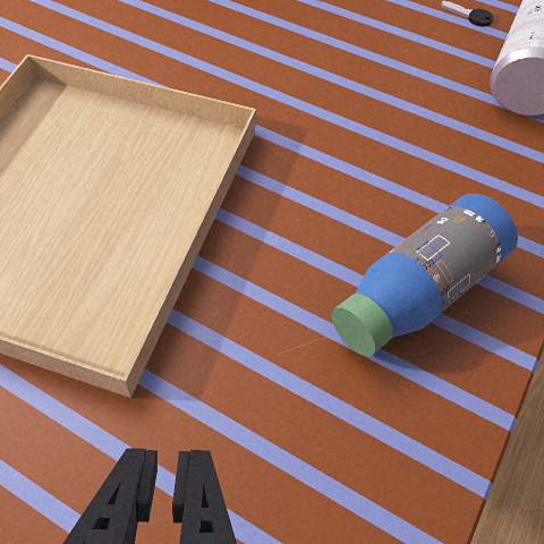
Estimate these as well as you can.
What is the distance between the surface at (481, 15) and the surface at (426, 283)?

~29.6 centimeters

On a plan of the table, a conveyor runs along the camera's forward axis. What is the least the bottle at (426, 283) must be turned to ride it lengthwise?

~43 deg

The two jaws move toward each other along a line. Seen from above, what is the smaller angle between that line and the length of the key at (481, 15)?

~36 deg

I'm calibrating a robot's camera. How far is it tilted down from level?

~56 deg

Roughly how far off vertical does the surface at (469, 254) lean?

~56 deg

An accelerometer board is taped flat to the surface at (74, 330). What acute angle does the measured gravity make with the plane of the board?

~90 deg

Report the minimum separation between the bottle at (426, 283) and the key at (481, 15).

~21.0 centimeters

